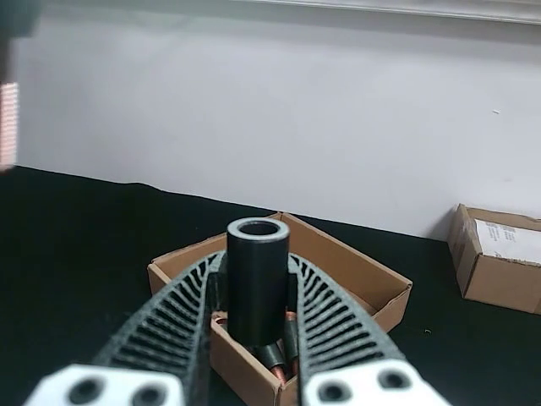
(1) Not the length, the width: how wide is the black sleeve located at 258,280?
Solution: Something like 18 mm.
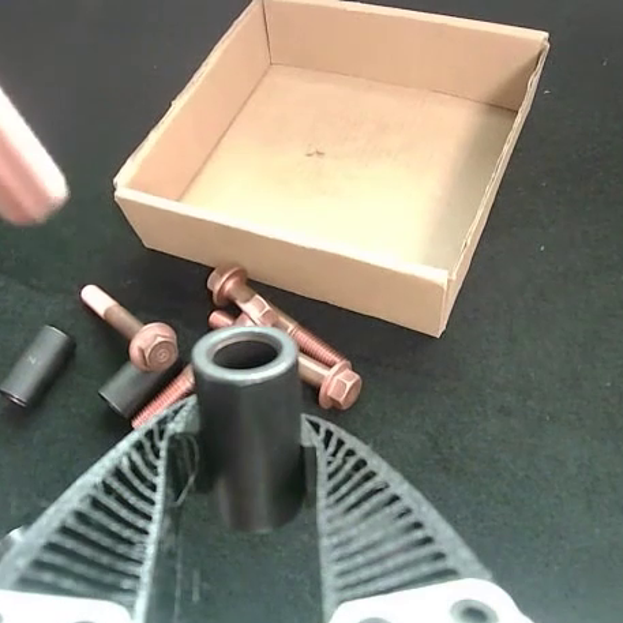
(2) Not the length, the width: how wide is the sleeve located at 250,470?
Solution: Something like 19 mm.
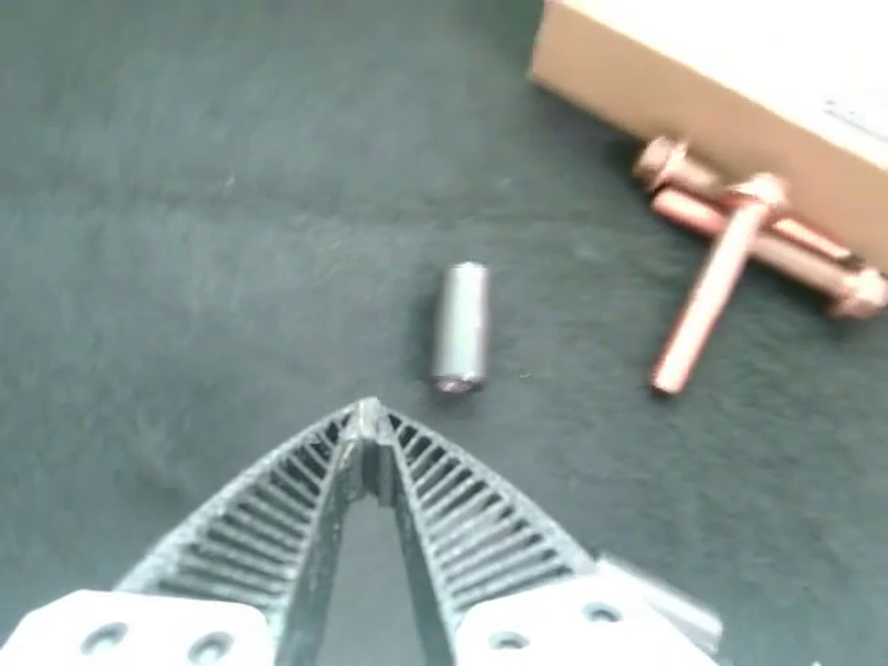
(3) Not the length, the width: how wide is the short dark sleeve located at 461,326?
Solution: Something like 16 mm.
